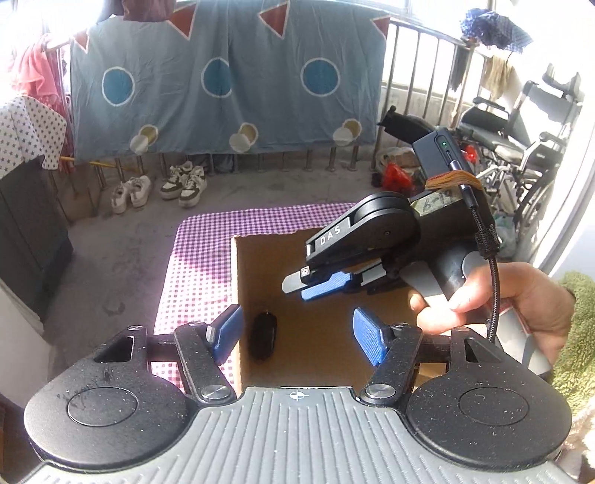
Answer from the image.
Prompt: Distance from camera: which is greater, the blue sheet @ 222,77 or the purple checked tablecloth @ 196,260?
Response: The blue sheet

Prompt: How do the surface at 261,251 and the surface at 263,220 compare, which is closer to the camera?
Response: The surface at 261,251

Prompt: Can you tell if the surface at 305,374 is closer to the camera than the surface at 136,255? Yes or no?
Response: Yes

Prompt: Depth of the surface at 257,31 from the viewer (cm)?
Response: About 104.8 cm

